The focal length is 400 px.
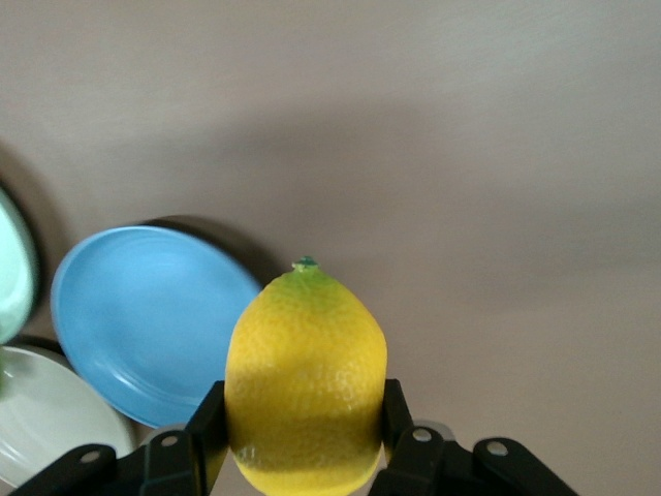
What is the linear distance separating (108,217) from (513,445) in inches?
12.90

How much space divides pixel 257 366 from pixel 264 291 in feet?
0.102

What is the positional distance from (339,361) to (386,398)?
26 mm

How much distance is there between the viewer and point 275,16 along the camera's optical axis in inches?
9.79

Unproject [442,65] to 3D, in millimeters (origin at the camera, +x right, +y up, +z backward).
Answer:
(67, 112, -243)

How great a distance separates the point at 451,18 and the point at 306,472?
0.807 ft

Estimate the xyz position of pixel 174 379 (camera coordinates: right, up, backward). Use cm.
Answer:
(-14.5, -11.9, -36.3)

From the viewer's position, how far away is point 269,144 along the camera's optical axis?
0.916 feet

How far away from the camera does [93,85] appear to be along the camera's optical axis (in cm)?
28.5

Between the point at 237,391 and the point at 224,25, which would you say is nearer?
the point at 237,391

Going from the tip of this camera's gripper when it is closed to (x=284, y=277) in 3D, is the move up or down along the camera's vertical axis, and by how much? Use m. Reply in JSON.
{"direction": "up", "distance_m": 0.049}

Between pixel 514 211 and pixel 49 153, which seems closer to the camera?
pixel 514 211

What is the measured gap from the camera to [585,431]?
0.319m

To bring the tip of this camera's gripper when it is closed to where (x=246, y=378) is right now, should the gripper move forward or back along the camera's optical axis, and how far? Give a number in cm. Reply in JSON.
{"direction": "back", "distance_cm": 3.1}

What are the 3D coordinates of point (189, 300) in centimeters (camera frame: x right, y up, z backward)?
(-11.9, -4.2, -33.0)

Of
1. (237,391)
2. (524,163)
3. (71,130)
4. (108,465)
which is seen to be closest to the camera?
(108,465)

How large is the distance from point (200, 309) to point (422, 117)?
0.745ft

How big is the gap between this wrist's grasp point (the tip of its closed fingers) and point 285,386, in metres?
0.042

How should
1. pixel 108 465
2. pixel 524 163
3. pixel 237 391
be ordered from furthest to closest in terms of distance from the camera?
pixel 524 163 → pixel 237 391 → pixel 108 465

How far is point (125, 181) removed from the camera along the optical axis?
309 millimetres

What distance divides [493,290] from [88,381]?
0.357 metres

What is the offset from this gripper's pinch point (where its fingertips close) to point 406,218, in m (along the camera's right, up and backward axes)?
(0.062, 0.082, -0.118)

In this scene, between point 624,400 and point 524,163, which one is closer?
point 524,163

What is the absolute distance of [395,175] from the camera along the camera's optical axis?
272 millimetres

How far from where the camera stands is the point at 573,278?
27.6 centimetres

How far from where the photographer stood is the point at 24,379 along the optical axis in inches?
15.85

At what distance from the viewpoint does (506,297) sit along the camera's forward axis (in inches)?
11.39
